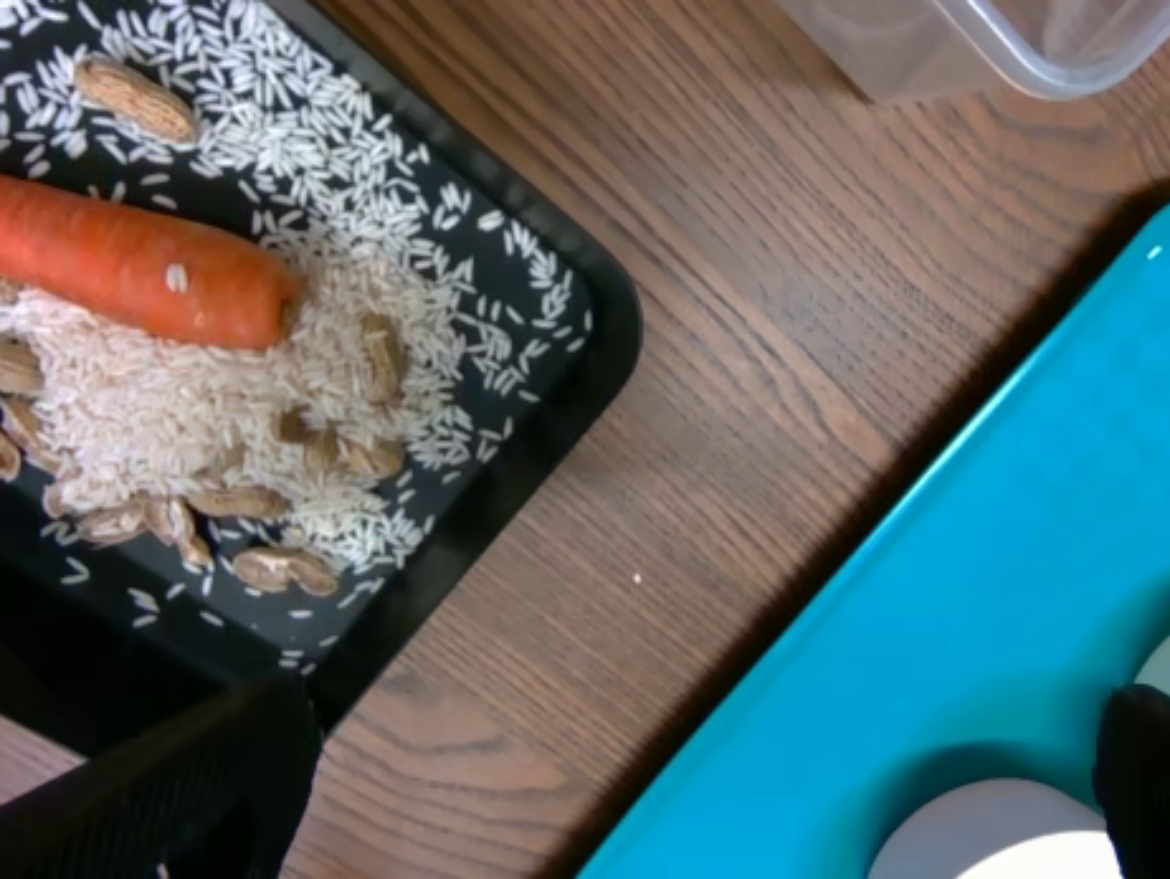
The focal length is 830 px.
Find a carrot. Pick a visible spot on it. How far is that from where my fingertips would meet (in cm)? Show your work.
Where the fingertips would meet: pixel (701, 717), depth ≈ 9.5 cm
Carrot: pixel (168, 274), depth ≈ 19.6 cm
Forward = object depth - fingertip depth = 19.6 - 9.5 = 10.1 cm
Right of the fingertips ≈ -12.9 cm
Down from the fingertips ≈ -7.0 cm
Distance = √(forward² + right² + down²) = √(10.1² + (-12.9)² + (-7.0)²) = 17.8 cm
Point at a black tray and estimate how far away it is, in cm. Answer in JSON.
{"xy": [29, 639], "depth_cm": 22.4}
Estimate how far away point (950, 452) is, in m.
0.268
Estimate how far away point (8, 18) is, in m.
0.203
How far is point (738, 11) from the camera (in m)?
0.238
